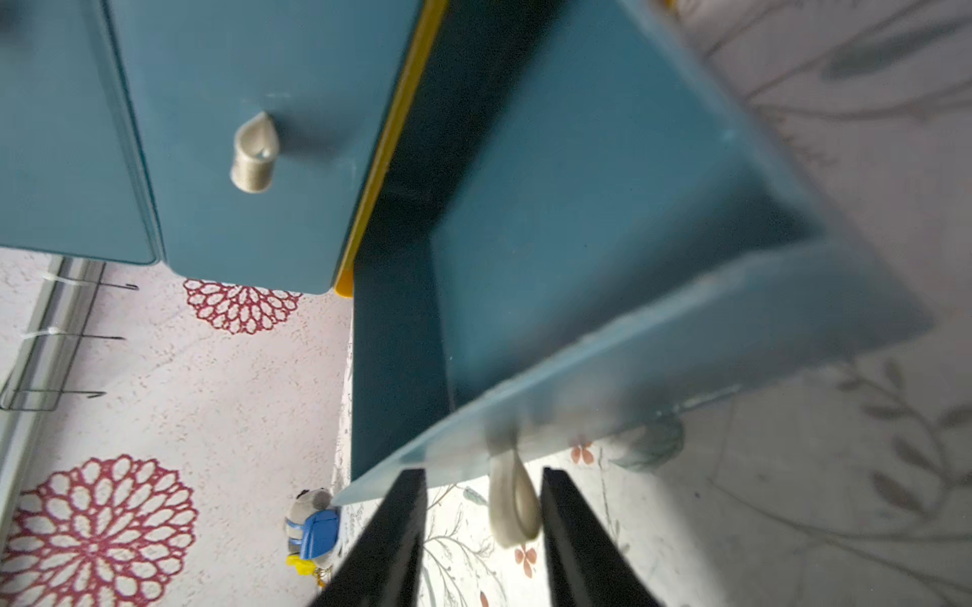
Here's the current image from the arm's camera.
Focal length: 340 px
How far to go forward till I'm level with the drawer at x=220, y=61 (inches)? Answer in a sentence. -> In the gripper's forward direction, the gap from the tips to the drawer at x=220, y=61 measures 2.0 inches.
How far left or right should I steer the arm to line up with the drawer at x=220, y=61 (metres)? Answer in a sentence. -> The side offset from the fingertips to the drawer at x=220, y=61 works out to 0.076 metres to the left.
